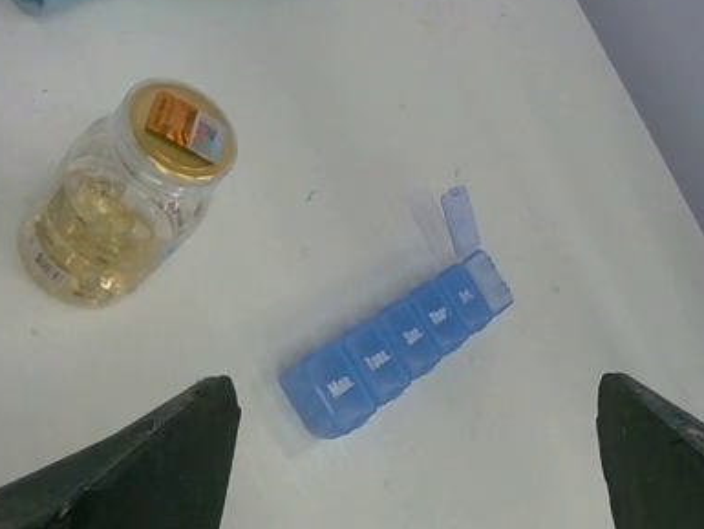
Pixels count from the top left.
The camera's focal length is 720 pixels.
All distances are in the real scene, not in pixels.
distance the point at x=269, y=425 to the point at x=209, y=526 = 19cm.
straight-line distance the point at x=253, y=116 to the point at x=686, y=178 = 58cm.
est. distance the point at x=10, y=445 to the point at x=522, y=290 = 33cm.
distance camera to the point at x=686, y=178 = 79cm.
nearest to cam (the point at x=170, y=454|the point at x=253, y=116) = The point at x=170, y=454.
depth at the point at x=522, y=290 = 48cm.
